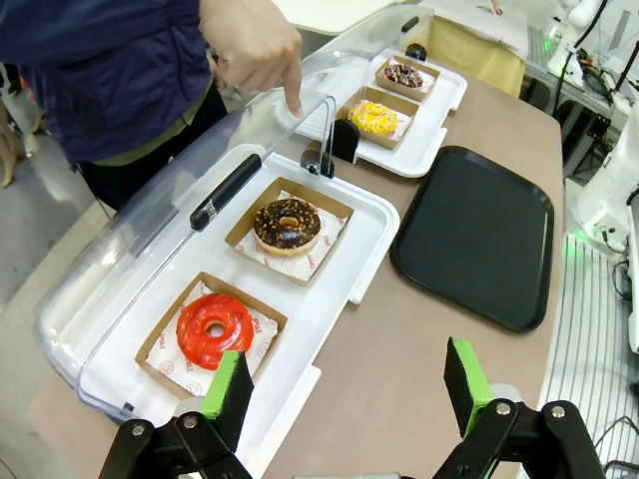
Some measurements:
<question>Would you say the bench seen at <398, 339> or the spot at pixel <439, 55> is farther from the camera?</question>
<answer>spot at pixel <439, 55></answer>
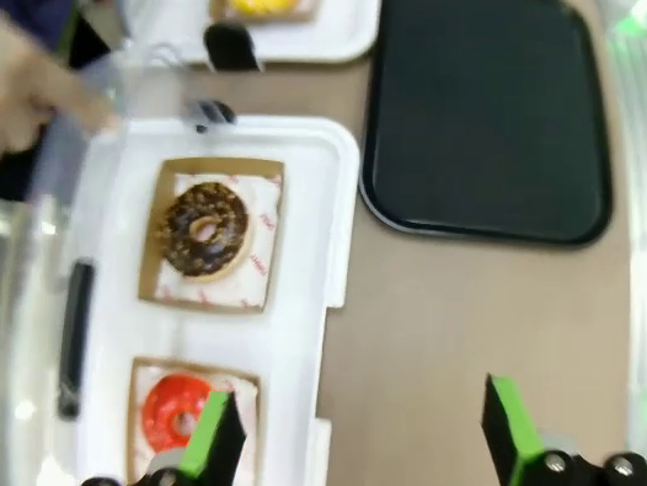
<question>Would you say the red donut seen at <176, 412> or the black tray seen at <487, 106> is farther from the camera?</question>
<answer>black tray</answer>
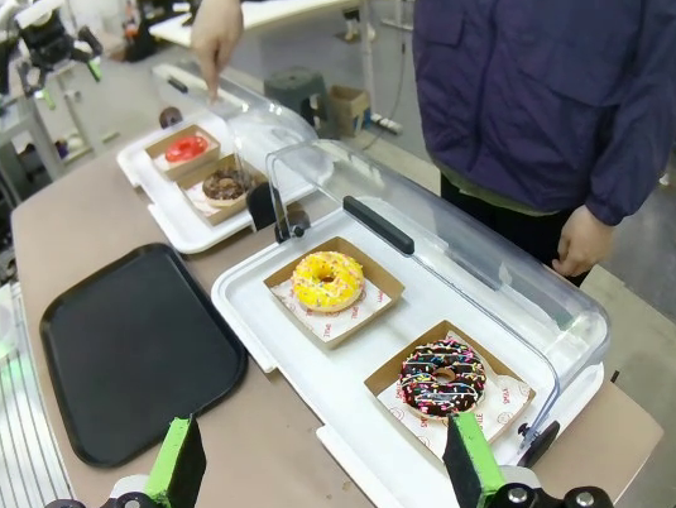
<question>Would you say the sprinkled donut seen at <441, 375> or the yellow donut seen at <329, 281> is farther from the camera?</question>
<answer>yellow donut</answer>
